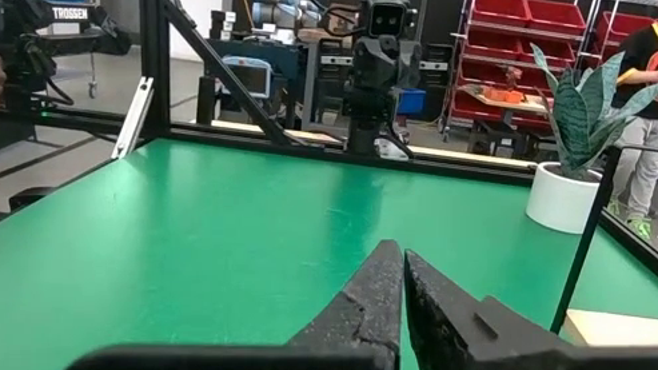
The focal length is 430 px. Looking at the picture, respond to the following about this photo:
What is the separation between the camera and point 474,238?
532mm

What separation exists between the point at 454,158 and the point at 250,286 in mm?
535

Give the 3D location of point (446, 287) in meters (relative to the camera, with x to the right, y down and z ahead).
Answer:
(0.021, 0.018, 0.077)

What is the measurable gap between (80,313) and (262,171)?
1.183ft

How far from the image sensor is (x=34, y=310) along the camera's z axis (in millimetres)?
336

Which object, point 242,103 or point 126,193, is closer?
point 126,193

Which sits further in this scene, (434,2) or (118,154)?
(434,2)

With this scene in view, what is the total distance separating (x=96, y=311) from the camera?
341mm

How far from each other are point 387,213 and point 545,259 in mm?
200

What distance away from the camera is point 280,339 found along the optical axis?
33.2cm

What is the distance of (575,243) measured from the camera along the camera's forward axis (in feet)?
1.789

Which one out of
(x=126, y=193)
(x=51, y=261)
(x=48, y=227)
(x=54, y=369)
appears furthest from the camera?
(x=126, y=193)

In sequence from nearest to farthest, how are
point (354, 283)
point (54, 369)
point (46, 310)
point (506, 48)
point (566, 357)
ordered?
point (566, 357)
point (354, 283)
point (54, 369)
point (46, 310)
point (506, 48)

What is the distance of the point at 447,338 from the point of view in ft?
0.221

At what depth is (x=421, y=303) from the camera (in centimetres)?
8.2

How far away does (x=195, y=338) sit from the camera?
0.325m

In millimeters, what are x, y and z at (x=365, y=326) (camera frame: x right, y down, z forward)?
(5, 21, 63)

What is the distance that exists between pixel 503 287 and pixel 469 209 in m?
0.200

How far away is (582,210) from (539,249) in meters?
0.093

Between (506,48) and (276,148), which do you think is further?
(506,48)

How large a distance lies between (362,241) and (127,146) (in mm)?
423

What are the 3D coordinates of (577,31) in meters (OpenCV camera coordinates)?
(1.839, -1.137, 3.057)

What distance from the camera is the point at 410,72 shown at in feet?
1.801
